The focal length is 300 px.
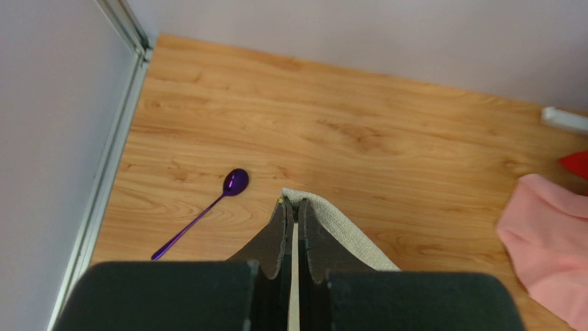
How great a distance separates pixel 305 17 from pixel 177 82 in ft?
0.876

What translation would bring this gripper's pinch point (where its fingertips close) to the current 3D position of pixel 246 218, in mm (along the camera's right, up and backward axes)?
(-89, -68, -371)

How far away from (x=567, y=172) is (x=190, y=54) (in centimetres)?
80.1

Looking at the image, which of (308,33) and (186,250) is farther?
(308,33)

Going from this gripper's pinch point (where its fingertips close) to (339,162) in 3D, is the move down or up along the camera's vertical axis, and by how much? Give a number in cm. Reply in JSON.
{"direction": "up", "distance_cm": 3.0}

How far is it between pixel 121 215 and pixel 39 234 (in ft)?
0.350

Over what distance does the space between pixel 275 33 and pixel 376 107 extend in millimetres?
241

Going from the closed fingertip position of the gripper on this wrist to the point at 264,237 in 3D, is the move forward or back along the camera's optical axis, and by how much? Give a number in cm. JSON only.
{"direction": "back", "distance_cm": 5.4}

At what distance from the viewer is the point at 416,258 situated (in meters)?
0.535

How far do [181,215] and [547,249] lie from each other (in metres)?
0.654

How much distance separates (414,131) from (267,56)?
1.085ft

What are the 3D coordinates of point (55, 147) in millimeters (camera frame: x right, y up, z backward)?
(-365, 32, -443)

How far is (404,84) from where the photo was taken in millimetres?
618

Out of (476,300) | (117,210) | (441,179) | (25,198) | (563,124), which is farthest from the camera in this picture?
(563,124)

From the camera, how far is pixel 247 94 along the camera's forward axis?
22.66 inches

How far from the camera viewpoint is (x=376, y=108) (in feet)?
1.959

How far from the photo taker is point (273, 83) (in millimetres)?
586

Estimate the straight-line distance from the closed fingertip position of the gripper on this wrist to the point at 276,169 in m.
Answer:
0.399

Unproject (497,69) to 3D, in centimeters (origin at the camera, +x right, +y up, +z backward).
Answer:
(37.4, 18.6, -55.4)

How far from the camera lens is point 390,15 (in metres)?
0.470

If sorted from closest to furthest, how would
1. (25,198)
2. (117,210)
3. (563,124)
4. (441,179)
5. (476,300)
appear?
(476,300) → (25,198) → (117,210) → (441,179) → (563,124)

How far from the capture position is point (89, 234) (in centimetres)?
51.1

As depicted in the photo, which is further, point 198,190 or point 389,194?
point 389,194

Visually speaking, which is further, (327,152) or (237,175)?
(327,152)

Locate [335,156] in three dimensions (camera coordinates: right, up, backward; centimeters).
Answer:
(6.9, 2.2, -56.4)

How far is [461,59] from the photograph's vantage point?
543 mm

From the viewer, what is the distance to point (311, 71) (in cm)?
60.2
